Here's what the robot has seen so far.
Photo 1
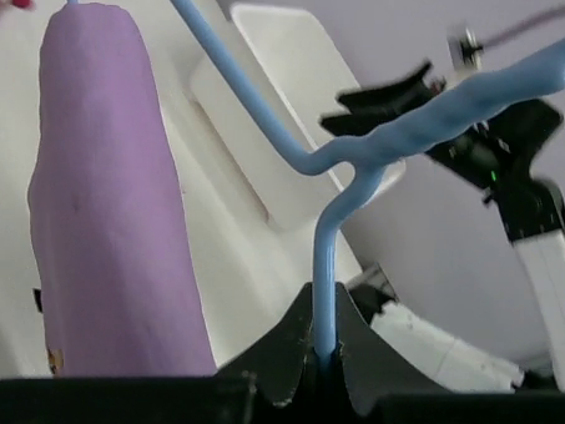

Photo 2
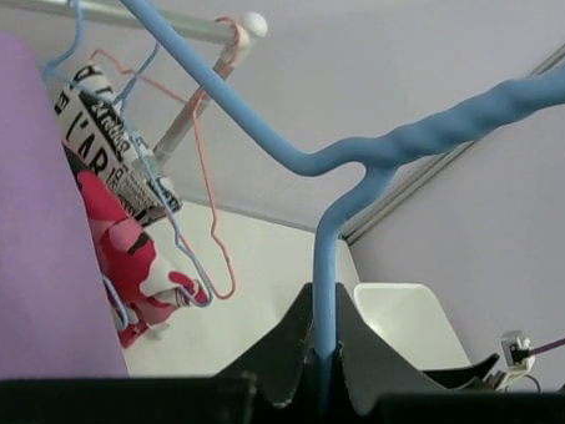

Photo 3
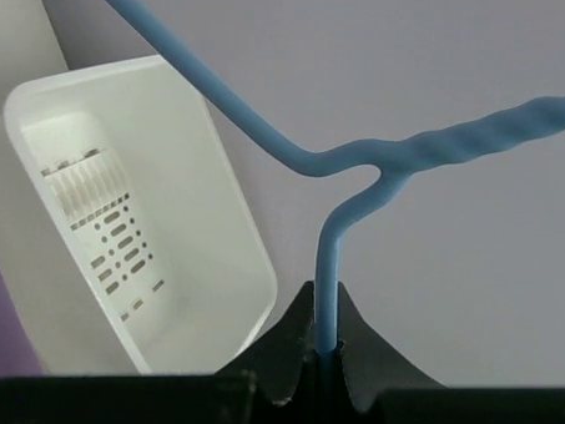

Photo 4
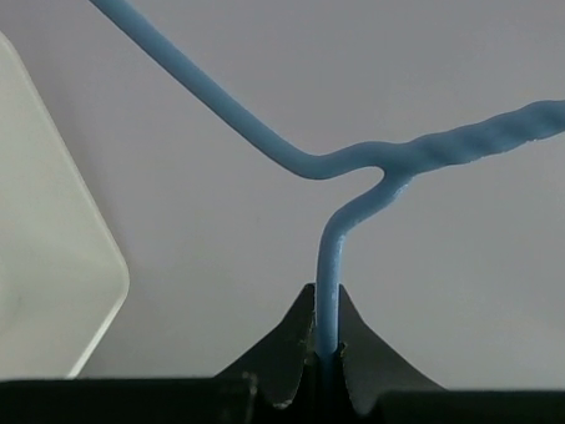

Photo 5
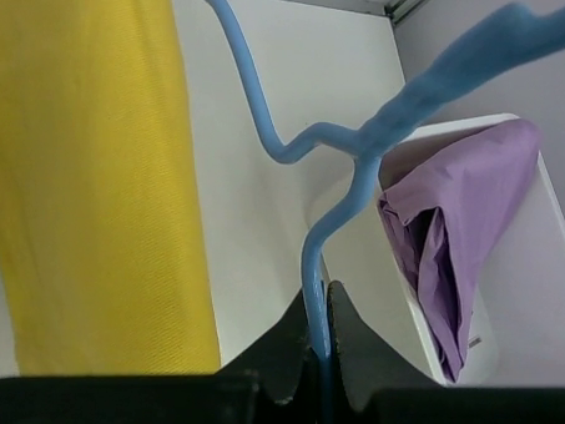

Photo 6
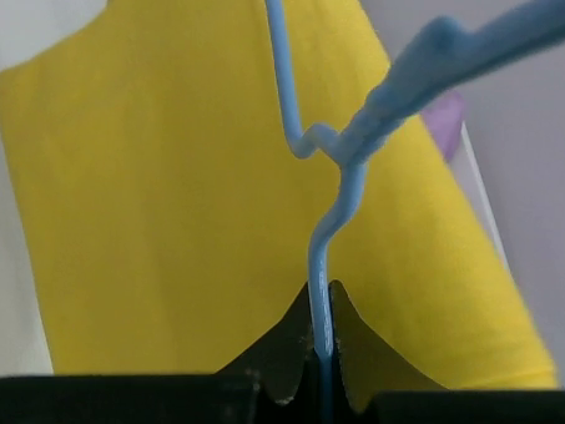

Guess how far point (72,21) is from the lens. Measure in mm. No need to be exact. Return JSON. {"value_mm": 508}
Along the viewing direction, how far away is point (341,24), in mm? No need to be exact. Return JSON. {"value_mm": 177}
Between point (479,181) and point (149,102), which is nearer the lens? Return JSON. {"value": "point (149,102)"}
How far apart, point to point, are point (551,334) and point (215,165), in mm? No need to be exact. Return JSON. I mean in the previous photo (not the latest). {"value_mm": 467}
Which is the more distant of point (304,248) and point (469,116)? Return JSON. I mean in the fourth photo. {"value": "point (304,248)"}
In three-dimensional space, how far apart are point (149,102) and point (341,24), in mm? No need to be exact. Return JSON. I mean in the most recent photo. {"value_mm": 92}
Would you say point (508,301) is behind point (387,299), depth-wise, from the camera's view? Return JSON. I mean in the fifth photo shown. {"value": true}
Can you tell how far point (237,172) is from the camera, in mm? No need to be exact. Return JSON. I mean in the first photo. {"value_mm": 817}
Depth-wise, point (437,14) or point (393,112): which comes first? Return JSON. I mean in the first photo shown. {"value": "point (393,112)"}
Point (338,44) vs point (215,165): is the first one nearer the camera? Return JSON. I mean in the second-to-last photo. {"value": false}
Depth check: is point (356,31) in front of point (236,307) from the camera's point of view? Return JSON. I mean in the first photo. {"value": false}
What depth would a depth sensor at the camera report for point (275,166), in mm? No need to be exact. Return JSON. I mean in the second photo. {"value_mm": 1026}
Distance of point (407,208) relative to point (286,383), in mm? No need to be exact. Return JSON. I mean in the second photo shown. {"value_mm": 1168}
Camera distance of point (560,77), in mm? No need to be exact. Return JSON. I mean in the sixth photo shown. {"value_mm": 539}
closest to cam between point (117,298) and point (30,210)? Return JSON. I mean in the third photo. {"value": "point (30,210)"}
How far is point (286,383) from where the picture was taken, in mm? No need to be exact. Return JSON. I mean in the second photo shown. {"value_mm": 76}
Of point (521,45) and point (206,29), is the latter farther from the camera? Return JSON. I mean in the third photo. {"value": true}
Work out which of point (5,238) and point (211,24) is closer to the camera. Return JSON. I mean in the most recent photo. {"value": "point (211,24)"}
